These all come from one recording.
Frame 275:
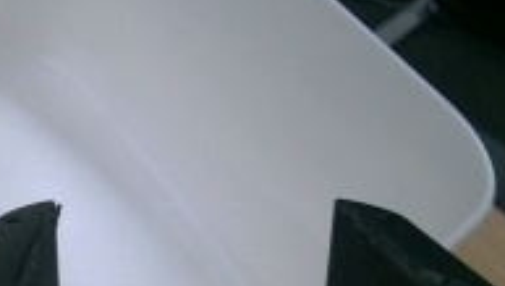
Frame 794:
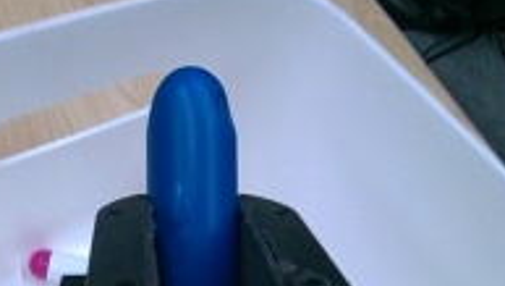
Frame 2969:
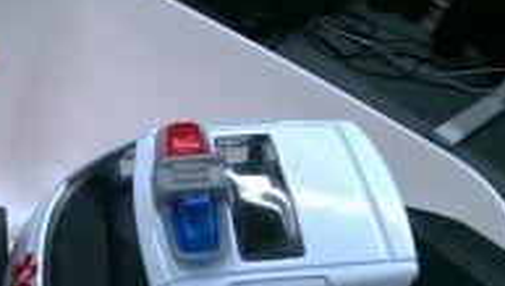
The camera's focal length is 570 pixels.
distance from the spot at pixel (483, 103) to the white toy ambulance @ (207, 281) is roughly 200.2 centimeters
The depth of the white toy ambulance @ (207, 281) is 7.2 centimeters.
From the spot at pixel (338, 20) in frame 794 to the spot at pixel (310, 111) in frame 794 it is 4.1 centimeters.
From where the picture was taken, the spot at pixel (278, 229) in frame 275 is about 27.6 centimeters away.
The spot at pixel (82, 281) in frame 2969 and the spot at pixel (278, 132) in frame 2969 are 3.8 centimeters apart.
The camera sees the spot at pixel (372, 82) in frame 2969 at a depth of 193.2 centimeters.
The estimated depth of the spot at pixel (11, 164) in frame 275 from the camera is 29.9 centimeters.
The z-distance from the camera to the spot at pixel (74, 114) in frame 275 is 33.0 centimeters.
